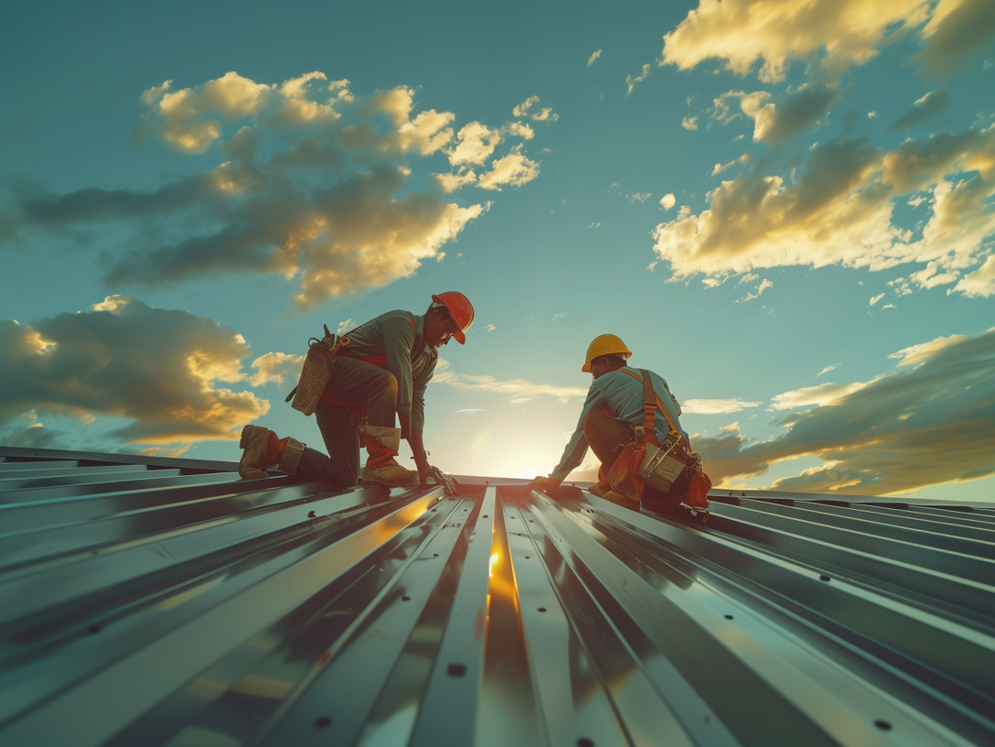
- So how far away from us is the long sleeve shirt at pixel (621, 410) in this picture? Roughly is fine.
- 9 feet
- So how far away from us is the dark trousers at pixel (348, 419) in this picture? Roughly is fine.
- 9 feet
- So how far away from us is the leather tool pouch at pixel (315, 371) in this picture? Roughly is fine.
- 8 feet
